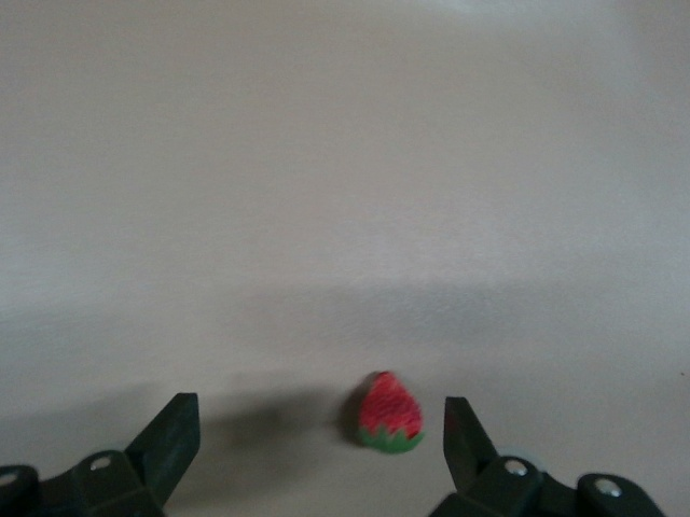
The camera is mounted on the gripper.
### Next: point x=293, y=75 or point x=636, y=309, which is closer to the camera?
point x=293, y=75

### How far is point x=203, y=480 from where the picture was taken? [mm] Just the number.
186

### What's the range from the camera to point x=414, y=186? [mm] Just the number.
231

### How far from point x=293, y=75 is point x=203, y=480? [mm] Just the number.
201

